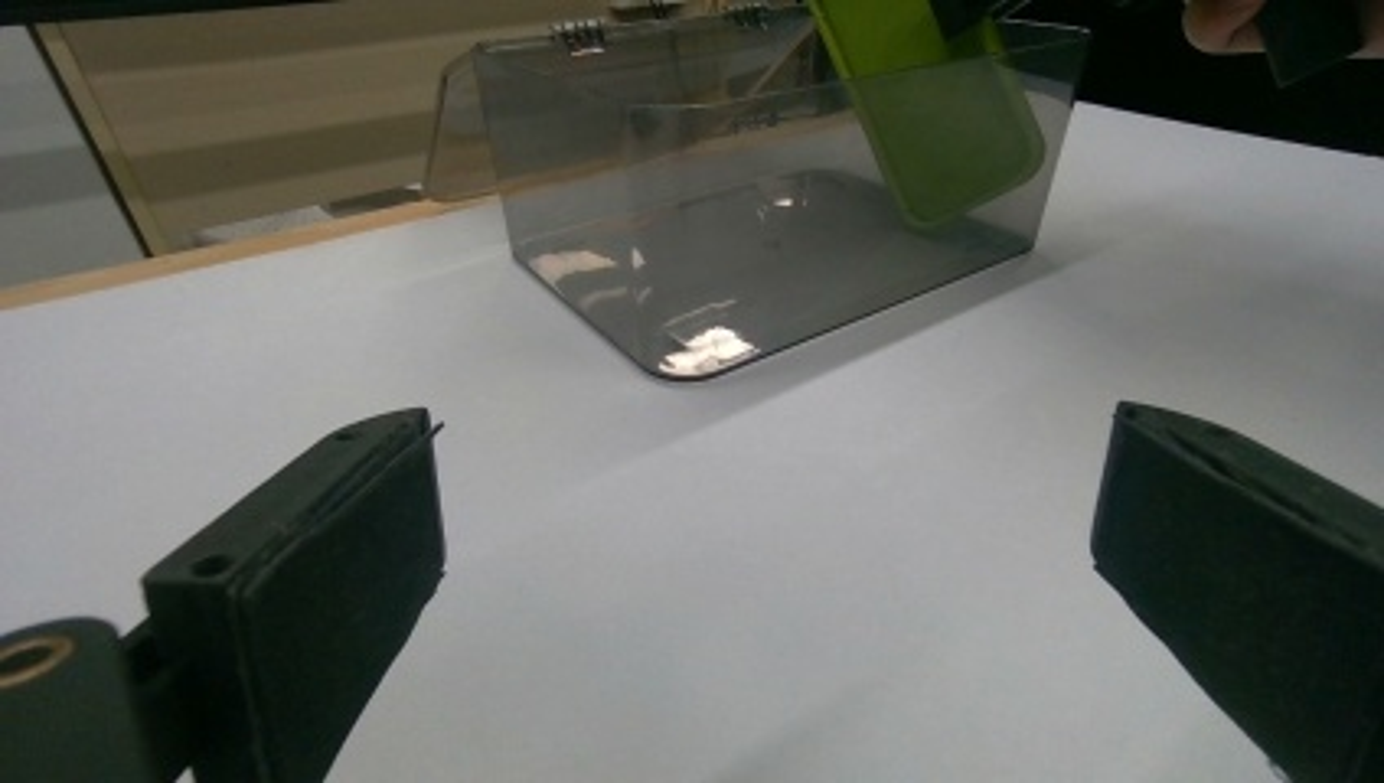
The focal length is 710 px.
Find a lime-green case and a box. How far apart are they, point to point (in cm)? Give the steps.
Lime-green case: at (954, 132), depth ≈ 27.7 cm
Box: at (745, 194), depth ≈ 23.5 cm
Difference in the image plane ≈ 9.3 cm
Depth difference = 27.7 − 23.5 = 4.2 cm
Distance = √(difference in the image plane² + depth difference²) = √(9.3² + 4.2²) = 10.2 cm
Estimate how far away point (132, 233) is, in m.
1.150
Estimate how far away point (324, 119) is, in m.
1.247
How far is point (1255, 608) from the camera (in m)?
0.070
